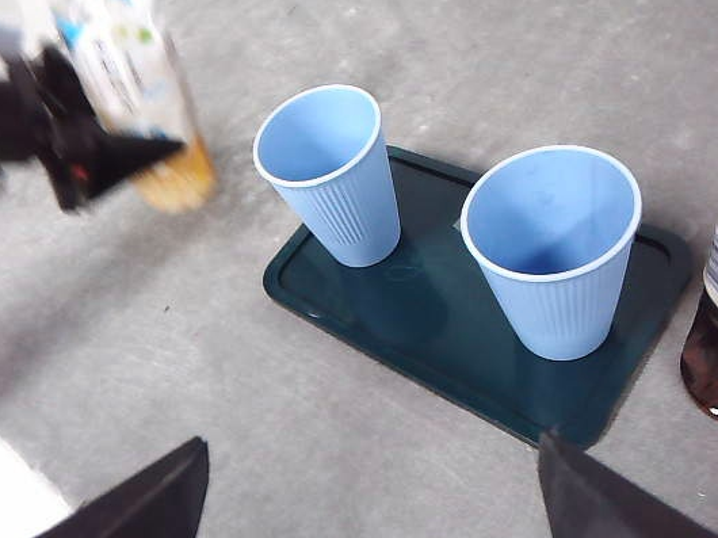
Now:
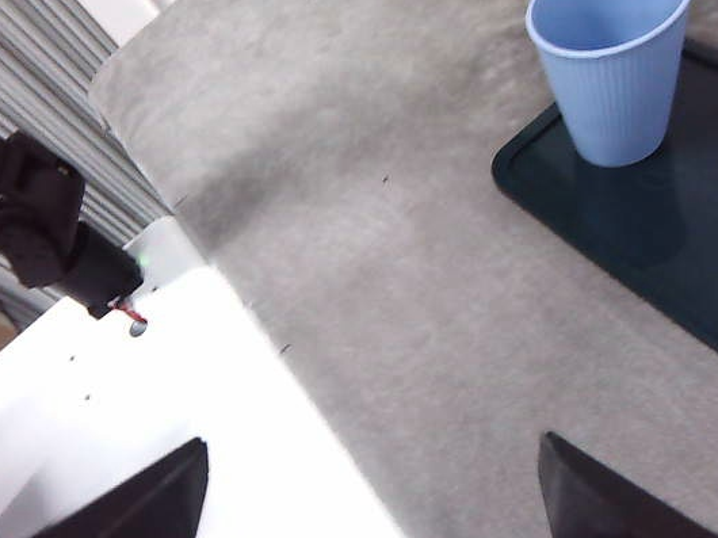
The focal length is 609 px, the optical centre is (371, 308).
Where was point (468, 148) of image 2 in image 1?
[240, 267]
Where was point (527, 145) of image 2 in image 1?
[291, 258]
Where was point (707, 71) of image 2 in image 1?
[424, 175]
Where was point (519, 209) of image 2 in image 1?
[294, 316]
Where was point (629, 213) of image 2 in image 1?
[384, 305]
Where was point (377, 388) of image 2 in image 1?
hidden
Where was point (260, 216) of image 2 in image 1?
[40, 368]
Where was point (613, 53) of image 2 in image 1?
[326, 180]
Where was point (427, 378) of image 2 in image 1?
[232, 500]
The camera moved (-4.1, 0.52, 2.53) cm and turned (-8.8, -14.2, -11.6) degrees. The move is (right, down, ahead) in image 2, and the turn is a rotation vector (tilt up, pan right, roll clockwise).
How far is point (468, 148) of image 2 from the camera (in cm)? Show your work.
Match in image 1: (240, 267)
Lens distortion: small
Without the rotation = (240, 267) rotated by (8.8, 14.2, 11.6) degrees = (411, 163)
Parallax in x = 411 - 468 = -57 px
Pixels from centre = 411 - 371 = 40 px
Depth = (focal length * move right - pixels from centre * move ahead) / parallax = (609 * (-4.1) - 40 * 2.53) / (-57) = (-2496.9 - 101.2) / (-57) = -2598.1 / (-57) = 45.6 cm
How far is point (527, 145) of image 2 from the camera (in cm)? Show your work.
Match in image 1: (291, 258)
Lens distortion: small
Without the rotation = (291, 258) rotated by (8.8, 14.2, 11.6) degrees = (464, 162)
Parallax in x = 464 - 527 = -63 px
Pixels from centre = 464 - 371 = 93 px
Depth = (focal length * move right - pixels from centre * move ahead) / parallax = (609 * (-4.1) - 93 * 2.53) / (-63) = (-2496.9 - 235.29) / (-63) = -2732.19 / (-63) = 43.4 cm
